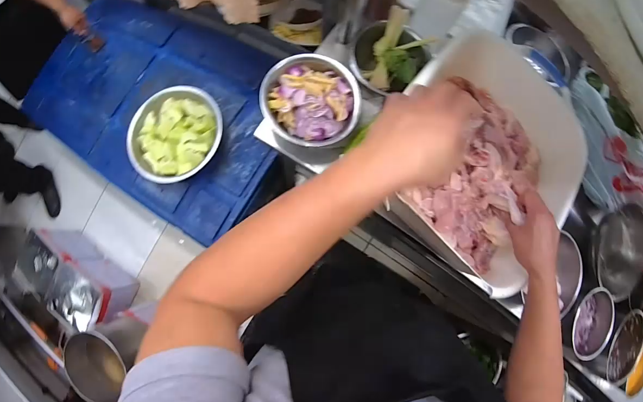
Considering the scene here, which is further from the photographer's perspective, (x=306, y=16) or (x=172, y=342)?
(x=306, y=16)

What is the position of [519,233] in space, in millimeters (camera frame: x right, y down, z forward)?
(301, 40, 438)

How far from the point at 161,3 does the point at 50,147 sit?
1.27 metres

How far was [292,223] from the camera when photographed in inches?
11.07

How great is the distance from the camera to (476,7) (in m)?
0.69

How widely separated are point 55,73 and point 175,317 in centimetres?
130.8

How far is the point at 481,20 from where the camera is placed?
2.203 feet

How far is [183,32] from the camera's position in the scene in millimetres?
977

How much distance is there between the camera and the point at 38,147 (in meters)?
1.51

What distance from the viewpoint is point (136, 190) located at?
0.93 meters

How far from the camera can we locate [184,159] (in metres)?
0.85

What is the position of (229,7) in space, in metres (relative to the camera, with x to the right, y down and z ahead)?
(-0.170, -0.392, 0.566)

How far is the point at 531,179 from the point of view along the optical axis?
22.79 inches

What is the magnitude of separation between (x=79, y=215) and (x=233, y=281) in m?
1.74

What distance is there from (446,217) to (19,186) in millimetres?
2285

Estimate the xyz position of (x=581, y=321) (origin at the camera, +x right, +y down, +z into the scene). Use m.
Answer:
(0.651, 0.268, 0.591)

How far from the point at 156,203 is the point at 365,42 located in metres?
0.71

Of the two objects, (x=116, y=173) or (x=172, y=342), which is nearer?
(x=172, y=342)

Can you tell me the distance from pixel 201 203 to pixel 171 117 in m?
0.26

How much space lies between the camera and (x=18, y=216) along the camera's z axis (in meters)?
1.43
